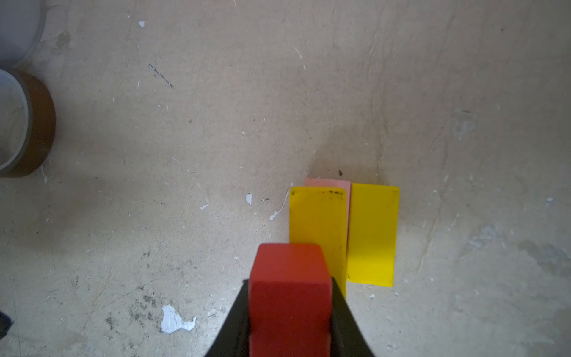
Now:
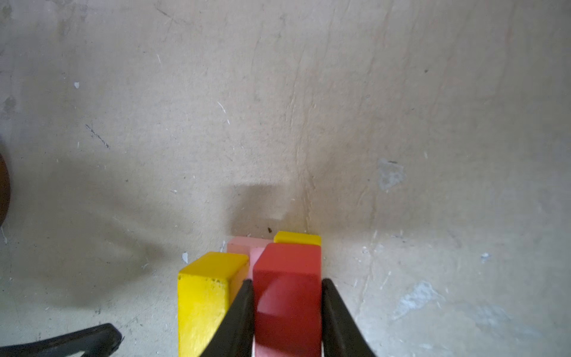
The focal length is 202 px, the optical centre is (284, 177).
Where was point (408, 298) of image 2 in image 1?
[474, 239]
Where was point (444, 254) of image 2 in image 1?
[511, 198]
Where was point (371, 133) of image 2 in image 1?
[447, 84]
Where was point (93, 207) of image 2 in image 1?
[151, 147]
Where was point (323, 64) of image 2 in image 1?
[404, 18]
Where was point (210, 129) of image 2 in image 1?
[284, 74]
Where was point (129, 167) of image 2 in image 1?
[194, 108]
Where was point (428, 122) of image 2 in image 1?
[502, 76]
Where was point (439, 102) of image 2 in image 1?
[513, 58]
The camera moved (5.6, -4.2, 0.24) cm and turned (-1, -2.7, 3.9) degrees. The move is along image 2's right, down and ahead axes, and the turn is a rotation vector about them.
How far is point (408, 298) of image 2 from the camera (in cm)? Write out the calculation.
Match in image 1: (474, 239)
Lens distortion: small, but non-square pixels can throw off triangulation
Depth ≈ 12.2 cm
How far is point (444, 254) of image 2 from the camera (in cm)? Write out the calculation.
Match in image 1: (511, 198)
Lens distortion: small
Corrected for the turn = (511, 198) rotated by (1, 2.7, -3.9) degrees = (534, 179)
Shift in x = 534 - 444 = 90 px
Pixels from centre = 534 - 284 = 250 px
Depth = (focal length · move right - pixels from centre · move ahead) / shift = (202 · 5.6 - 250 · 0.24) / 90 = (1131.2 - 60) / 90 = 1071.2 / 90 = 11.9 cm
